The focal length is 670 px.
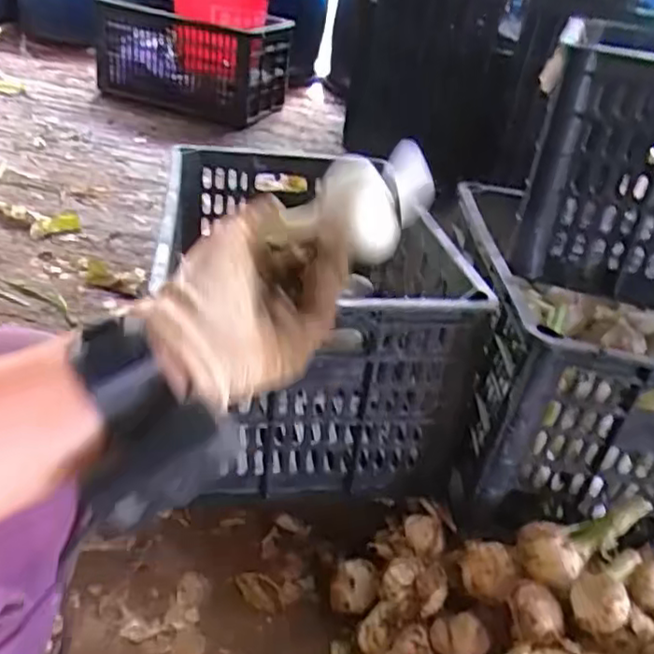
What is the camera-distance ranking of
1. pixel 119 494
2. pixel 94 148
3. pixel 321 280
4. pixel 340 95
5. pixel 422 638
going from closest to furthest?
pixel 119 494 → pixel 321 280 → pixel 422 638 → pixel 94 148 → pixel 340 95

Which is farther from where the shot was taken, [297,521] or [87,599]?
[297,521]

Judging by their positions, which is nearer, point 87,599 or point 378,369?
point 378,369

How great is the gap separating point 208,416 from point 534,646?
0.380 m

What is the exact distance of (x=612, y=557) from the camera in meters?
0.572

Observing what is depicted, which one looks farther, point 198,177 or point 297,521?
point 198,177

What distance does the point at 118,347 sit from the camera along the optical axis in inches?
12.25

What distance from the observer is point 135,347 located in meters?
0.310

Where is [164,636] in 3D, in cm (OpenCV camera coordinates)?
(-15.6, 29.7, 64.2)

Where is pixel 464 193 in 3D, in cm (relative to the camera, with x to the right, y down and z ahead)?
(17.3, -16.7, 84.1)

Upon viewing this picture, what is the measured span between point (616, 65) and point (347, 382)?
36.0cm

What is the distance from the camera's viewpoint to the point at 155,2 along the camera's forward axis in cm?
127.9

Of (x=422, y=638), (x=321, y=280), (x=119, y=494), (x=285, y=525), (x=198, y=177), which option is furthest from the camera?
(x=198, y=177)

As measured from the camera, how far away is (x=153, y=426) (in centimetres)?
29.7

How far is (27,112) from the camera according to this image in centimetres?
130.5

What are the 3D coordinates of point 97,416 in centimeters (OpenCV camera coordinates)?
(-10.4, 4.1, 30.5)

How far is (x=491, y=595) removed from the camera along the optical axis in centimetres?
58.3

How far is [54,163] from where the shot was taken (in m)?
1.152

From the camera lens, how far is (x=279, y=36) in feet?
4.930

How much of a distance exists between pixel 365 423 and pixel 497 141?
93.9cm

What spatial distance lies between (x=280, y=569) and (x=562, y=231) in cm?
45.3

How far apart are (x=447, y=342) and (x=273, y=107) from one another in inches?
47.86

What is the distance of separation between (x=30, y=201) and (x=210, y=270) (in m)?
0.878
